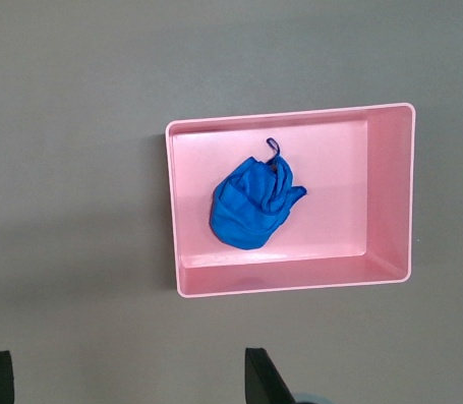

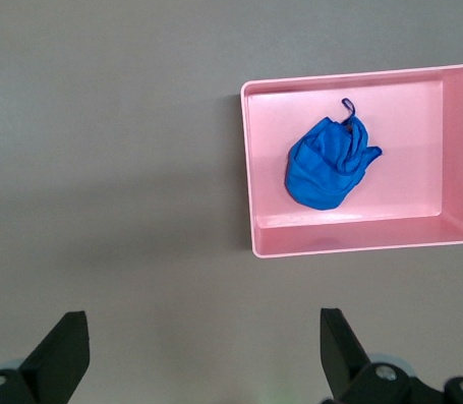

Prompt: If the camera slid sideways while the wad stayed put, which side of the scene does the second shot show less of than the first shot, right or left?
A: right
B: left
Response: A

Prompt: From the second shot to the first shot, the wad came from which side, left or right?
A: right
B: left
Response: A

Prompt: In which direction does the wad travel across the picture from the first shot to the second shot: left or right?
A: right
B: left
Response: A

